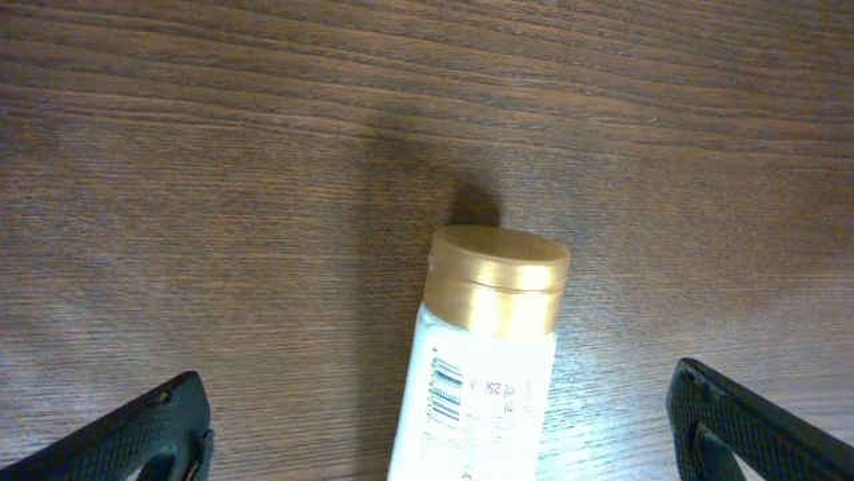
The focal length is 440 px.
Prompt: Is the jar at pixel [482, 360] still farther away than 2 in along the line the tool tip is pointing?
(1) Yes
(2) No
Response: 2

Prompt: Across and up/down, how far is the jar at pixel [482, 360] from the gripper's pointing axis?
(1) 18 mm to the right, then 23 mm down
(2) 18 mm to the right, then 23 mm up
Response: 1

